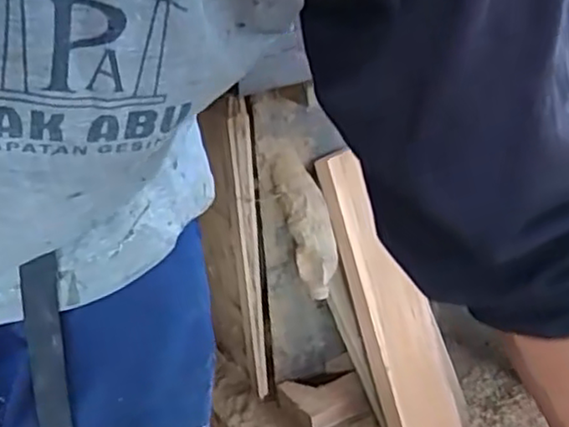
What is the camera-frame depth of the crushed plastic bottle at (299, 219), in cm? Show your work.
Edge pixels: (277, 138), (327, 300)
Real size across the view ≈ 26.7 cm
Apparent size = sqrt((327 - 277)^2 + (300 - 138)^2) = 170 px
Focal length ≈ 670 px
Distance = focal length * real size / apparent size = 670 * 26.7 / 170 = 105.2 cm
